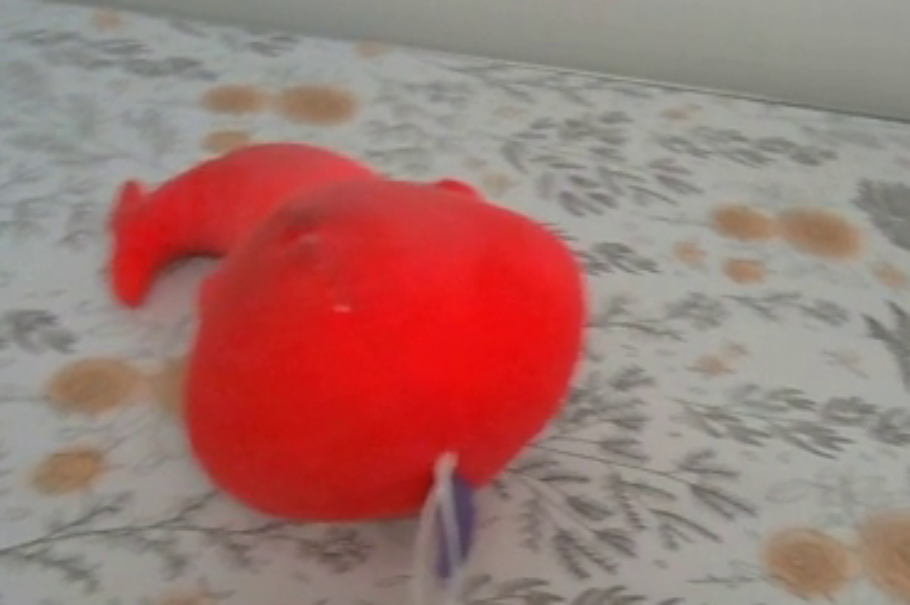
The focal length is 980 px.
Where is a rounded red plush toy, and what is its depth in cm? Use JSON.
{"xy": [373, 355], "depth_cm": 25.9}
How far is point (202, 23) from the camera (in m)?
0.54
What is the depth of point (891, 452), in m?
0.39
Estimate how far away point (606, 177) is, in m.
0.49
